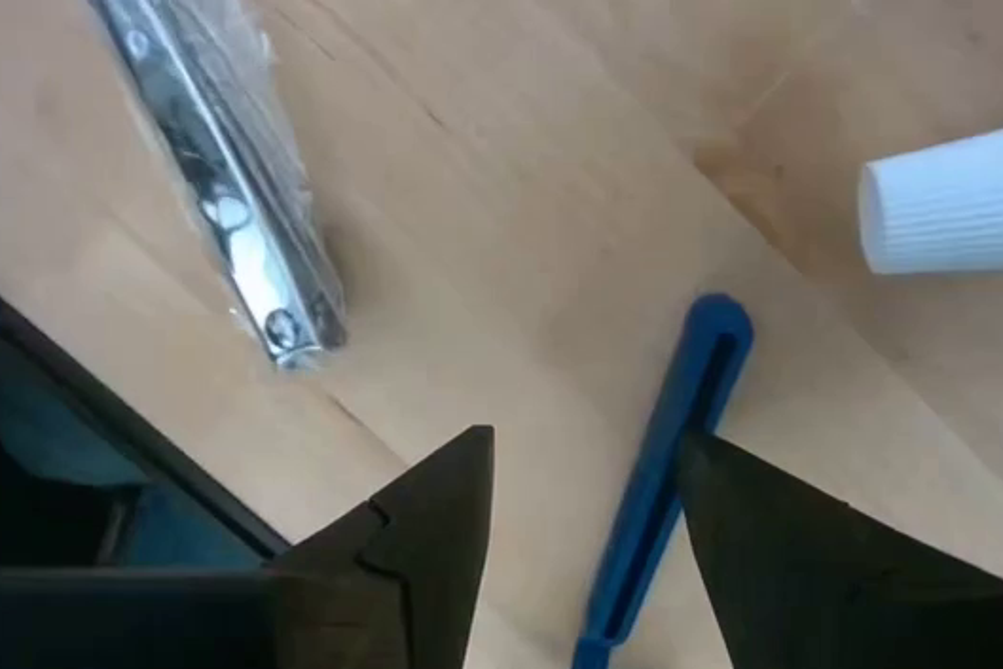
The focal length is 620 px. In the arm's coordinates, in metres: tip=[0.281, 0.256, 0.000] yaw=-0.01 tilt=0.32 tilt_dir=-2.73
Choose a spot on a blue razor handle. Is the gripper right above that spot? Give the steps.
Blue razor handle: at (653, 495)
Going straight down, the gripper lands at: (619, 403)
Error right in the picture ≈ 0.009 m
Error up in the picture ≈ -0.018 m
Picture right, in the arm's axes = (cos(yaw), sin(yaw)) = (cos(-0.01), sin(-0.01)) = (1.000, -0.010)
Picture up, in the arm's axes = (-sin(yaw), cos(yaw)) = (0.010, 1.000)
Move = error right * picture right + error up * picture up = 0.009 * (1.000, -0.010) + (-0.018) * (0.010, 1.000) = (0.009, -0.018) m
Target = tip + move = (0.281, 0.256) + (0.009, -0.018) = (0.290, 0.238) m
Length of the move = sqrt(0.009^2 + (-0.018)^2) = 0.02012 m
Lined up (within 0.02 m)? 0.02012 >= 0.02, so no
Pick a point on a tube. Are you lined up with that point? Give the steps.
Tube: at (983, 190)
Going straight down, the gripper lands at: (619, 403)
Error right in the picture ≈ 0.046 m
Error up in the picture ≈ 0.049 m
Picture right, in the arm's axes = (cos(yaw), sin(yaw)) = (cos(-0.01), sin(-0.01)) = (1.000, -0.010)
Picture up, in the arm's axes = (-sin(yaw), cos(yaw)) = (0.010, 1.000)
Move = error right * picture right + error up * picture up = 0.046 * (1.000, -0.010) + 0.049 * (0.010, 1.000) = (0.046, 0.049) m
Target = tip + move = (0.281, 0.256) + (0.046, 0.049) = (0.327, 0.305) m
Length of the move = sqrt(0.046^2 + 0.049^2) = 0.067 m
Lined up (within 0.02 m)? 0.067 >= 0.02, so no
